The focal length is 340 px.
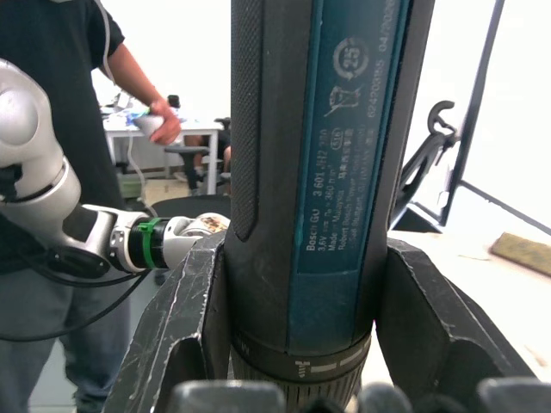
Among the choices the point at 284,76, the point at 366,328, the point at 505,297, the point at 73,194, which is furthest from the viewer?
the point at 505,297

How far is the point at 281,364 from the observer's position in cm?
7.8

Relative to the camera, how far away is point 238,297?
0.077 m

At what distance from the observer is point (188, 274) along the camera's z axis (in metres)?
0.070

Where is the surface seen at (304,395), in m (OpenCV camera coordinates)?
(0.006, 0.045, 0.080)

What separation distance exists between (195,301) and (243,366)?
32 millimetres

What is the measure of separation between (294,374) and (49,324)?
2.357 feet

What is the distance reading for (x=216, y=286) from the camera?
2.70 inches

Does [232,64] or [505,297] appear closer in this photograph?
[232,64]

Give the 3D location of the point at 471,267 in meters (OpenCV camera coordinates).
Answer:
(0.338, 0.105, 0.589)

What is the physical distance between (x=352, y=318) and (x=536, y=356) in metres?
0.457

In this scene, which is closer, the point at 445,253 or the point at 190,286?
the point at 190,286

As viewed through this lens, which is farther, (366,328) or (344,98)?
(366,328)

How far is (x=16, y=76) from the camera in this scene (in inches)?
10.10

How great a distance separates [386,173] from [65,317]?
2.603ft

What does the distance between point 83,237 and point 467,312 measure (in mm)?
379

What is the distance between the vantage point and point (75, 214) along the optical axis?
34.7 cm

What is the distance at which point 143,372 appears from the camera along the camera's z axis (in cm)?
5.4

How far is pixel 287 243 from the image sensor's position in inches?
2.59

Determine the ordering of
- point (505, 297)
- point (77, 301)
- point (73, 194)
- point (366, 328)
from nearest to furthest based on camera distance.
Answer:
point (366, 328), point (73, 194), point (505, 297), point (77, 301)

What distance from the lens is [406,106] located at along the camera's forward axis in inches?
2.41

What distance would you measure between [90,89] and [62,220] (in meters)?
0.385

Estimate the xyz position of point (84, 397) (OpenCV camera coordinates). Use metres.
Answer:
(-0.517, 0.512, 0.901)
